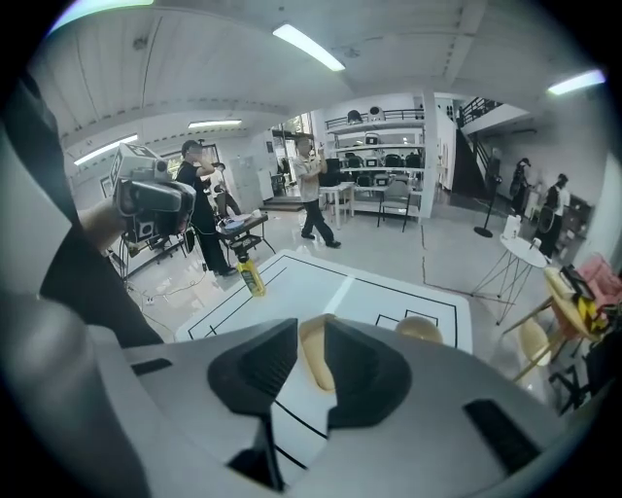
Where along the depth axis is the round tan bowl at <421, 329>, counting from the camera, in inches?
10.8 inches or so.
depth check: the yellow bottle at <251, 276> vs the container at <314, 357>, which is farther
The yellow bottle.
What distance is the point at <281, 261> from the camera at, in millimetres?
Around 675 millimetres.
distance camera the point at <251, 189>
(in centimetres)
Depth: 468.8 centimetres.
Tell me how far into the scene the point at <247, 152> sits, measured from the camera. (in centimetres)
Depth: 443.4 centimetres.
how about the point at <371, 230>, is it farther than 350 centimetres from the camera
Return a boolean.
False
